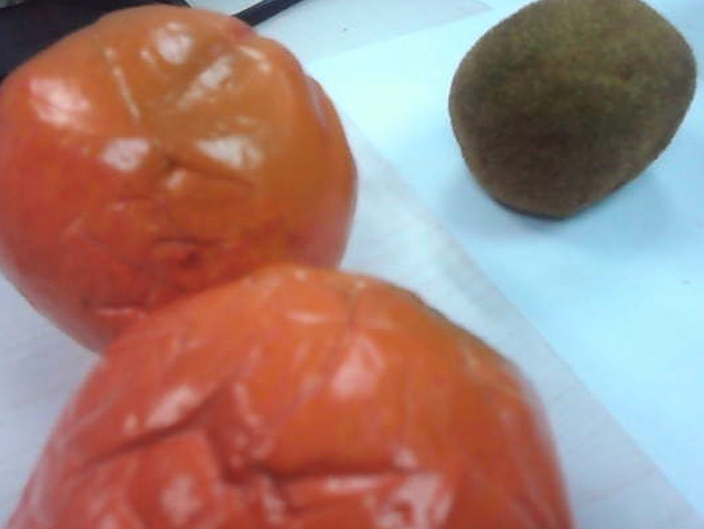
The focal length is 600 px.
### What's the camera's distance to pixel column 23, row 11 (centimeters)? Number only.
25.0

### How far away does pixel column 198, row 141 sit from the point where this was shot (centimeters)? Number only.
10.7

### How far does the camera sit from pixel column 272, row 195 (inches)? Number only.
4.4

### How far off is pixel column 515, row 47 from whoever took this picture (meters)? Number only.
0.157

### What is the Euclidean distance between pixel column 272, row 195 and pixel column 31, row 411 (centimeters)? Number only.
8.3

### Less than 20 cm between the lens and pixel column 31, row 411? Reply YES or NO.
YES.

